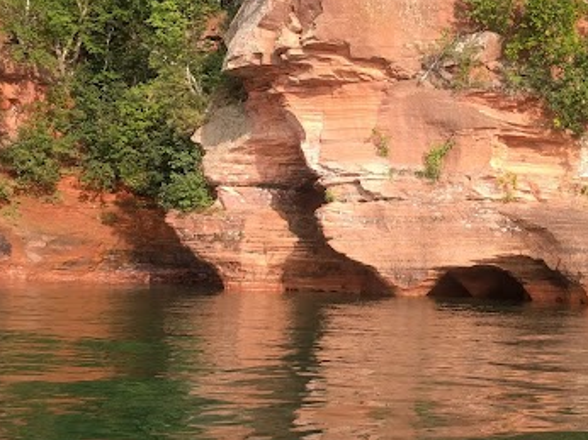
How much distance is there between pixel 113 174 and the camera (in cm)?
2323

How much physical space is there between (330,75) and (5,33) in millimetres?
12080

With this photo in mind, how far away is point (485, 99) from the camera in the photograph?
16.6m

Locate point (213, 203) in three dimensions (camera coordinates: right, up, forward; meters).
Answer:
(-2.14, 0.43, 19.80)

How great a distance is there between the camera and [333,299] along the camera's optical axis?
1642 centimetres

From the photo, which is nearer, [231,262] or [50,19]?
[231,262]

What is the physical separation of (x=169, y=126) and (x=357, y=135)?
6626 millimetres

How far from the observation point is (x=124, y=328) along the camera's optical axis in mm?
10094

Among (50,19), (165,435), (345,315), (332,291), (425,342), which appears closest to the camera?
(165,435)

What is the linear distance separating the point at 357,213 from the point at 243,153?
12.9 ft

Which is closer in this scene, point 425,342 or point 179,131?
point 425,342

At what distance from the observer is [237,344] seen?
349 inches

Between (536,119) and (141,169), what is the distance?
460 inches

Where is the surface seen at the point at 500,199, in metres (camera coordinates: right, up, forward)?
(4.50, 0.44, 15.87)

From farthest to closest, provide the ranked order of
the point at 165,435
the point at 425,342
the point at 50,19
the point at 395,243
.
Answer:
the point at 50,19
the point at 395,243
the point at 425,342
the point at 165,435

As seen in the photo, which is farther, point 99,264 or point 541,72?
point 99,264

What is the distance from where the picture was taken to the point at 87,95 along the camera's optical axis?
2408 centimetres

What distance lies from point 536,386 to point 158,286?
16.2 metres

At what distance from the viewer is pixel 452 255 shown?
15.9m

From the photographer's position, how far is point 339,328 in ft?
34.4

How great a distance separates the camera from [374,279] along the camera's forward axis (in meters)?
18.9

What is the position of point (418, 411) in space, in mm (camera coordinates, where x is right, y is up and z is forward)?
(913, -1403, 5245)

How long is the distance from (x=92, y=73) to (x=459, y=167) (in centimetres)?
1378
